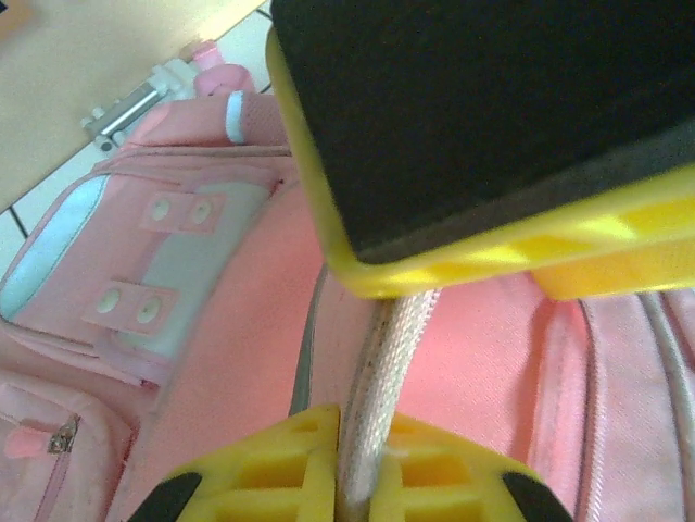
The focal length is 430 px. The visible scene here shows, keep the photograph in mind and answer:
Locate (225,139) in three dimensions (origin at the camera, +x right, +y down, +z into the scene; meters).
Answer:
(-0.077, -0.079, 0.273)

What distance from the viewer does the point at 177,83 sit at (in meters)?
0.376

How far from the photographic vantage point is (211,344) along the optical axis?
7.17 inches

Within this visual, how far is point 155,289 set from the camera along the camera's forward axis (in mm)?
217

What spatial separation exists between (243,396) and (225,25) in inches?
15.38

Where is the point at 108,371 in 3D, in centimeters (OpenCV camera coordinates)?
(-11.5, 5.2, 20.6)

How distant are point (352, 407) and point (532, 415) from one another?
0.105m

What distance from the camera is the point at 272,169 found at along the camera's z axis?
245 mm

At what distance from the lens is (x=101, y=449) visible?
7.40 inches

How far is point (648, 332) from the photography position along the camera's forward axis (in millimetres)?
155

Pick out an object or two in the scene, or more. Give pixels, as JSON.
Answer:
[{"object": "bag", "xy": [217, 359]}]

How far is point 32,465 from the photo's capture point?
197mm

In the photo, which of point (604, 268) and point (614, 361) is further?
point (614, 361)

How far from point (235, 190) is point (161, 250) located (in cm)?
5.2

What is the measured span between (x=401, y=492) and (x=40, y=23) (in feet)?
1.365

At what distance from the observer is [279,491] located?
5.9cm

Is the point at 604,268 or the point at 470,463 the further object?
the point at 604,268

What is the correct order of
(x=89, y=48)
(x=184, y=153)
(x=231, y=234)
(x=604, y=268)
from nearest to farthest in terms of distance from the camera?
(x=604, y=268)
(x=231, y=234)
(x=184, y=153)
(x=89, y=48)
